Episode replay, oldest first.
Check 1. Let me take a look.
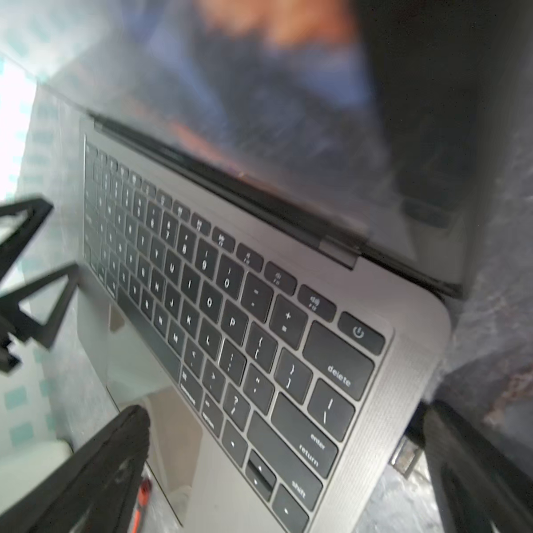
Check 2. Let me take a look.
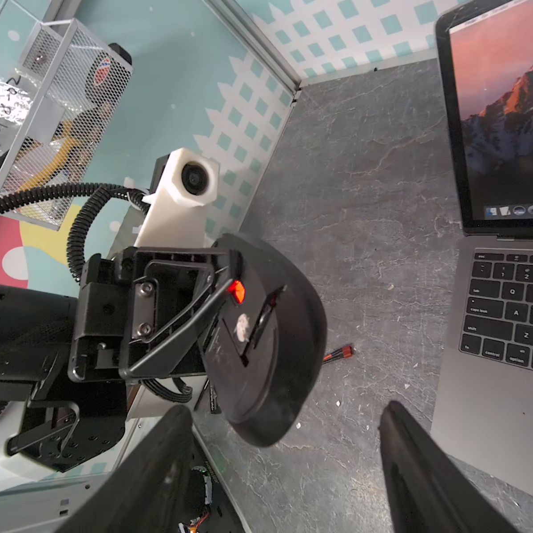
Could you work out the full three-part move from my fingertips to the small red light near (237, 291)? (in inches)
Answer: 0.8 to the left / 0.8 up / 1.8 forward
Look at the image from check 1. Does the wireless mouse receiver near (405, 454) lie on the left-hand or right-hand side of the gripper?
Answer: right
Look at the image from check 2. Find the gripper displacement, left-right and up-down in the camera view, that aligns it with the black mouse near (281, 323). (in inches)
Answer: 0.1 to the left / 0.9 up
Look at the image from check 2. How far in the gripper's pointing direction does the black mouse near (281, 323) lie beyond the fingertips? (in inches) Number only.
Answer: 0.8
